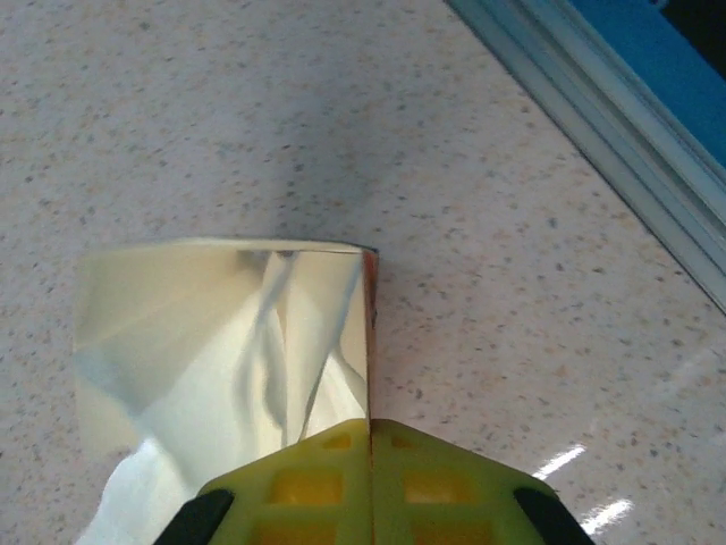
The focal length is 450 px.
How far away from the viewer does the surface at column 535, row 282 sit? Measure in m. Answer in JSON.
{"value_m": 0.186}
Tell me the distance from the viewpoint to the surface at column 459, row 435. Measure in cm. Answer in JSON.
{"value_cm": 19.1}
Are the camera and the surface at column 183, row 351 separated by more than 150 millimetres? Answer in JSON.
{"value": true}
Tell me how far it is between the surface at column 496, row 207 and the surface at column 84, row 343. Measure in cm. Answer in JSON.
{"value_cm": 21.2}
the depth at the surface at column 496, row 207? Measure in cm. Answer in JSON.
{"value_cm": 18.9}
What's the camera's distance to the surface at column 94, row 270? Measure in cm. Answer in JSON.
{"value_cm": 22.2}
